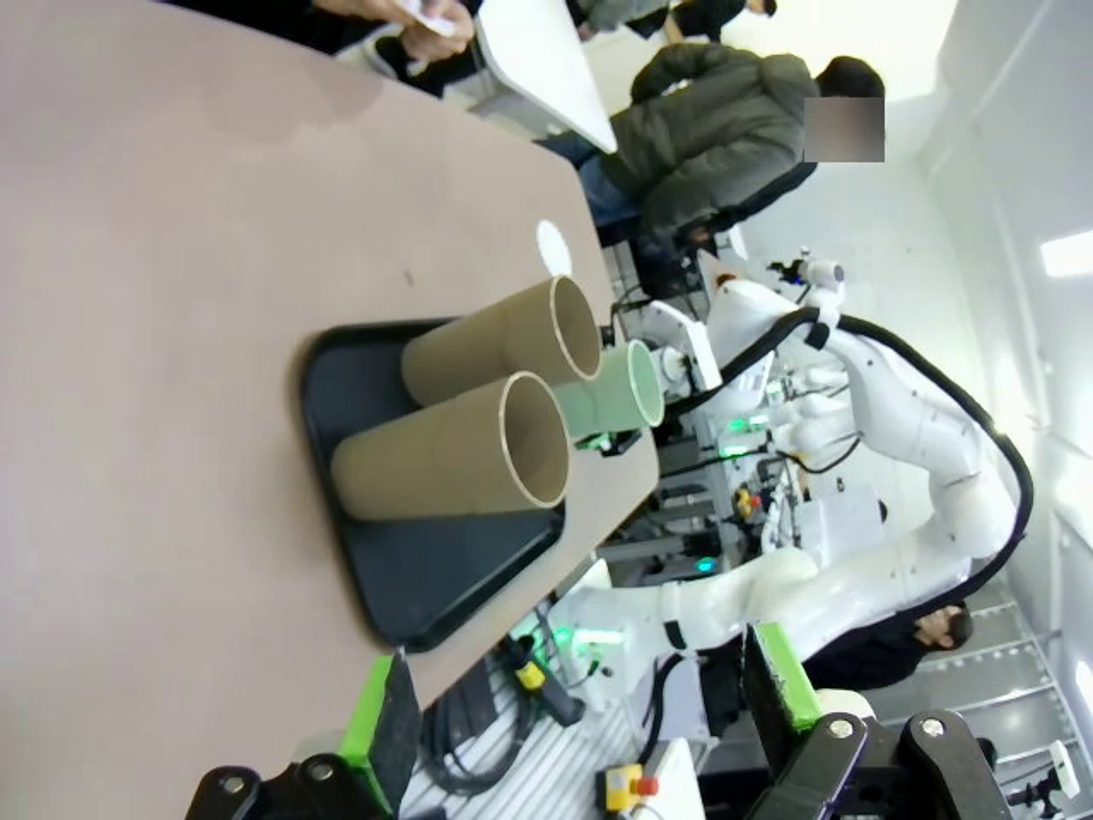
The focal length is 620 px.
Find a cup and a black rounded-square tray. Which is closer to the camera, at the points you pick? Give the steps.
Cup: pixel (484, 451), depth ~ 32.9 cm
Black rounded-square tray: pixel (422, 573), depth ~ 46.4 cm
Compare the depths: 32.9 < 46.4
Answer: cup
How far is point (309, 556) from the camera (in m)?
0.387
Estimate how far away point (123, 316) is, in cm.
30.2
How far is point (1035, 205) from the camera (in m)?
2.698
